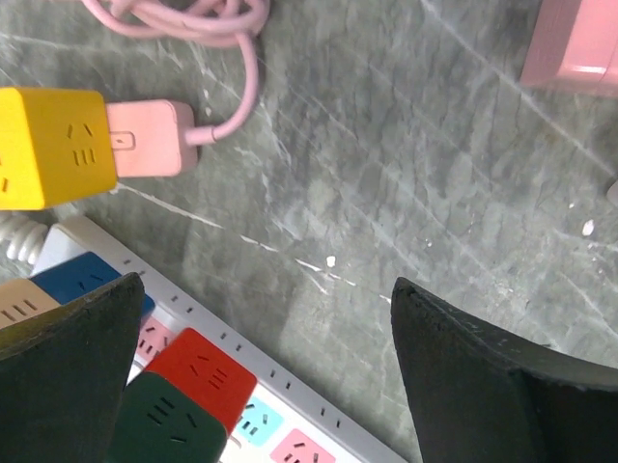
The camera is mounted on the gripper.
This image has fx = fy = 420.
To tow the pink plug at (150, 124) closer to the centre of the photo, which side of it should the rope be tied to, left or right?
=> right
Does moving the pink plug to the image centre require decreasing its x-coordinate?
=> no
